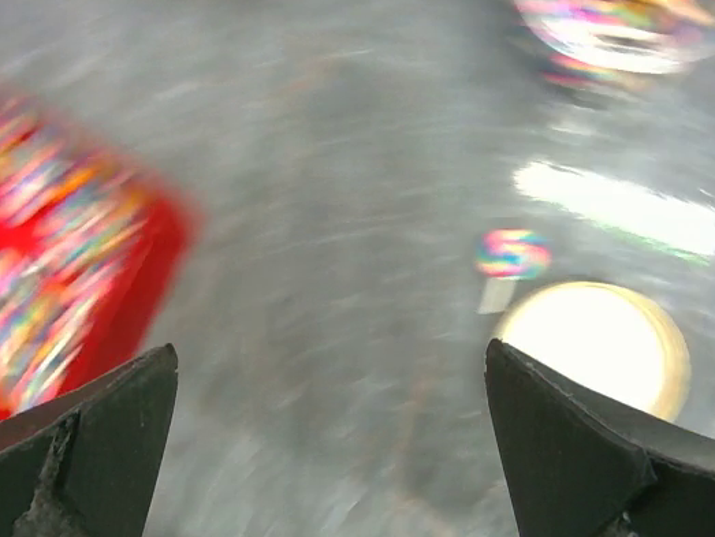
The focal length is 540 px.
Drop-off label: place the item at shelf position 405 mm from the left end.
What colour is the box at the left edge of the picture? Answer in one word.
Red
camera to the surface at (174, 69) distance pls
~0.307 m.
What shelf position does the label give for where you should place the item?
The label gives a shelf position of 405 mm from the left end.
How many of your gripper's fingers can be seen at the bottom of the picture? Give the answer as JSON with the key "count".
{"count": 2}
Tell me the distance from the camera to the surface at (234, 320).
~0.296 m.
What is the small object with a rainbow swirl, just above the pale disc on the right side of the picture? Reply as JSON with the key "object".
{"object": "lollipop"}
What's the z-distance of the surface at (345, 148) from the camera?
~0.291 m.
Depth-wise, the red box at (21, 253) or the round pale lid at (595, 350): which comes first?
The round pale lid.
